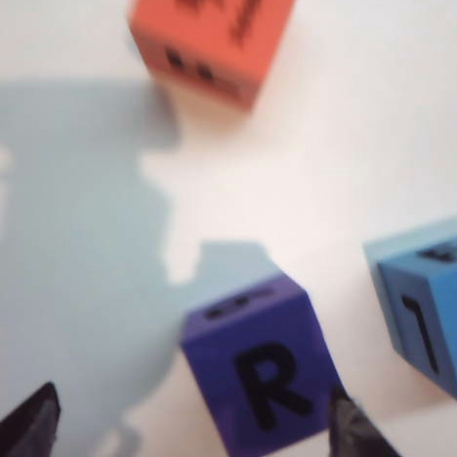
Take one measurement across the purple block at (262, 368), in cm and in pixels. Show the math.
True size ≈ 4.8 cm
Edge pixels: (203, 394), (324, 342)
Apparent size = √((324 − 203)² + (394 − 342)²) = 132 px
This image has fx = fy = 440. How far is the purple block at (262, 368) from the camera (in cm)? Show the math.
Distance = focal length × true size ÷ apparent size = 440 × 4.8 ÷ 132 = 16.0 cm
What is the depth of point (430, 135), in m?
0.211
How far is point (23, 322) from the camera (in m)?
0.208
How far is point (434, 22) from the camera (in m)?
0.206
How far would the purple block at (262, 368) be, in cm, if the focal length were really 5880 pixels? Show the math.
Distance = focal length × true size ÷ apparent size = 5880 × 4.8 ÷ 132 = 213.8 cm
